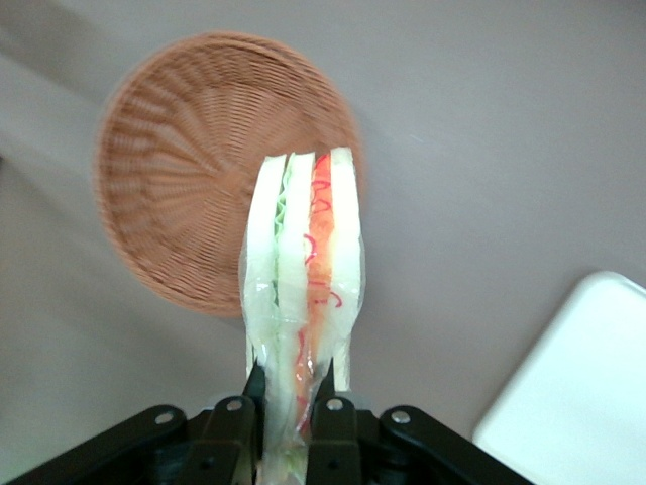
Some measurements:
Operator: What's the distance from my viewpoint to the tray at 575,395?
1: 44.4 cm 2: 71.8 cm
Robot: 1: 44.4 cm
Operator: The sandwich at 308,293 closer than 28 cm to the lens?
1: Yes 2: No
Robot: 1: Yes
Operator: Less than 20 cm from the camera: is that where the basket at 193,172 is?
1: Yes 2: No
Robot: 2: No
Operator: What's the camera depth reading for point 521,79?
1: 41.6 cm 2: 23.7 cm
Robot: 1: 41.6 cm
Operator: Find the real distance, not the image one, between point 128,394 and the sandwich at 308,293.
1: 25.6 cm 2: 46.2 cm
Robot: 2: 46.2 cm
Operator: distance from camera to point 128,394?
1: 50.3 cm 2: 73.0 cm 3: 34.7 cm
Robot: 1: 50.3 cm
